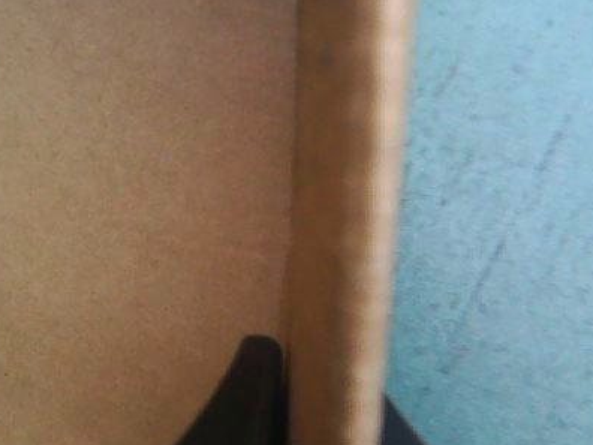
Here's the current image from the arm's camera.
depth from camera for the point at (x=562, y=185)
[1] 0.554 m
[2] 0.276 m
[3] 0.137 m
2
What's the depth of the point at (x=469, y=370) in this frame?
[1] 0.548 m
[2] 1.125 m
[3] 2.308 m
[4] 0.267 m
4
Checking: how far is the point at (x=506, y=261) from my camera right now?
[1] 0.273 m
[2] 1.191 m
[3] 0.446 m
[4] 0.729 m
1
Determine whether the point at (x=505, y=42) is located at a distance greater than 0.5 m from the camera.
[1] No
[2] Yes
1
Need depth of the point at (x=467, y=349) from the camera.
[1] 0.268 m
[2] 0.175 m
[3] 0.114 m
1
